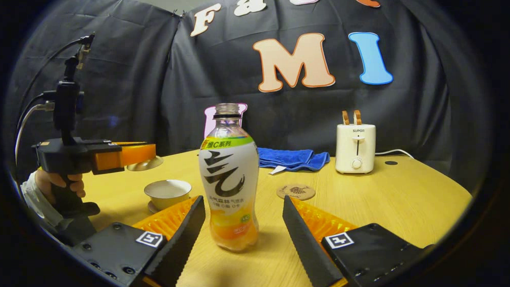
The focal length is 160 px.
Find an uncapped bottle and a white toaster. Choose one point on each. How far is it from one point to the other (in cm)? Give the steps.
Uncapped bottle: at (229, 181), depth ≈ 14.1 cm
White toaster: at (355, 147), depth ≈ 40.3 cm
Offset across the image ≈ 32.7 cm
Depth offset = 40.3 - 14.1 = 26.2 cm
Total distance = √(offset across the image² + depth offset²) = √(32.7² + 26.2²) = 41.9 cm
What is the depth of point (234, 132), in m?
0.151
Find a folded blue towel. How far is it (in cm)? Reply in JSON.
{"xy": [292, 158], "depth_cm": 61.8}
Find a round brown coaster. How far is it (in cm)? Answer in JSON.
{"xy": [296, 191], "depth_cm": 36.1}
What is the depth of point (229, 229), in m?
0.152
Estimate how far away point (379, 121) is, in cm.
54.5
